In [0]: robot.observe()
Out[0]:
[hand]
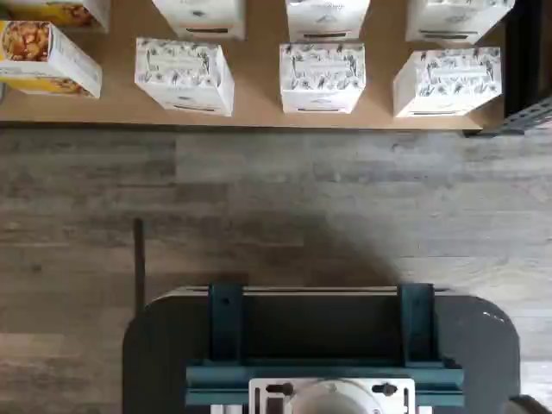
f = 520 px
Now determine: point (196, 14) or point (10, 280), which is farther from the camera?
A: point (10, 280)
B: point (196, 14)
A
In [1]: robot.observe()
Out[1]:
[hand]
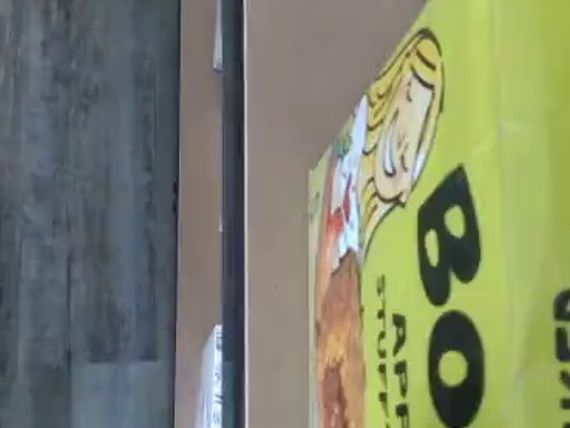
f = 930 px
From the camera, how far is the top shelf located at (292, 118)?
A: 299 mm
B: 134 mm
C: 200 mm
A
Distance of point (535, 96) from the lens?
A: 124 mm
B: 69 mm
A
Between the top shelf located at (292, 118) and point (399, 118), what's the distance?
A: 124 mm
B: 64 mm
A
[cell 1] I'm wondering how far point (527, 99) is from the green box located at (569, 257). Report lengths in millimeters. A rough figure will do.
22 mm
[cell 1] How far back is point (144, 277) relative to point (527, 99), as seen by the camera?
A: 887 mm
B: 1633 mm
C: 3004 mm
A
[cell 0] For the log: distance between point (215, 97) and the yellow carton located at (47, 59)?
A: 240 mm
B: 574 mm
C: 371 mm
A
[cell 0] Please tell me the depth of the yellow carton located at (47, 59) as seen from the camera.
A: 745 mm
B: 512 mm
A
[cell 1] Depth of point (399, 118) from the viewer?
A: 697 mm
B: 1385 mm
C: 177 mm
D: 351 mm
C
